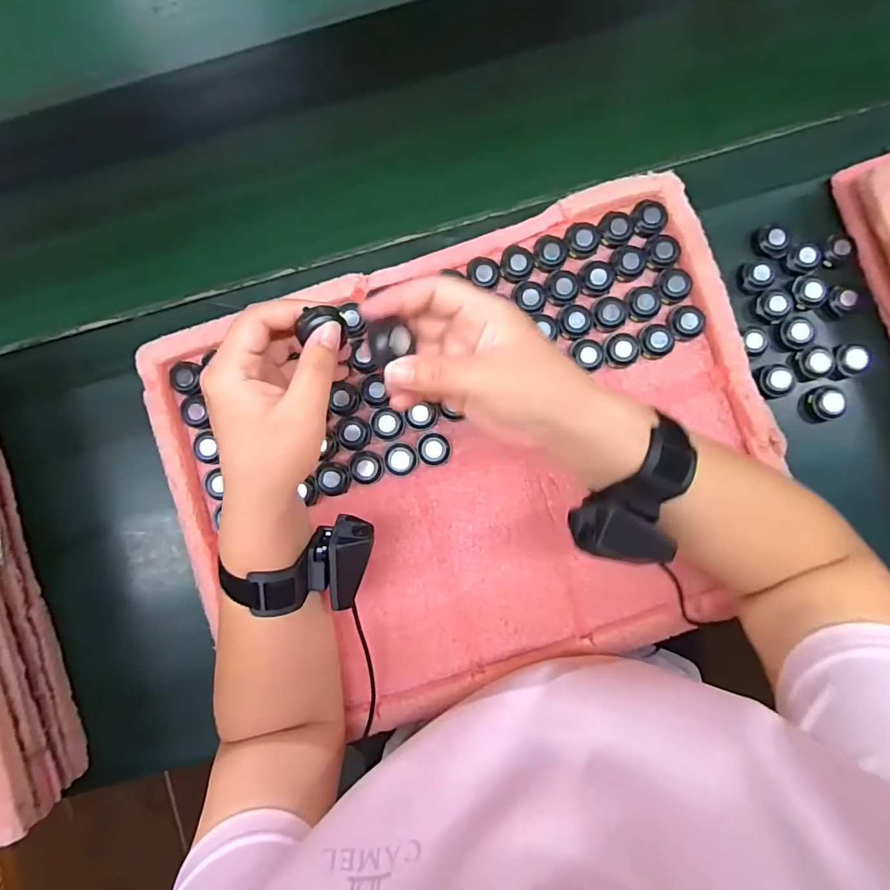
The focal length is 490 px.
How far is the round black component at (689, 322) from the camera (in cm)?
41.8
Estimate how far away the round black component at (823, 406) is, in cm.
42.6
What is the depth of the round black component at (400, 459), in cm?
42.3
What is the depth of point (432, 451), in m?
0.41
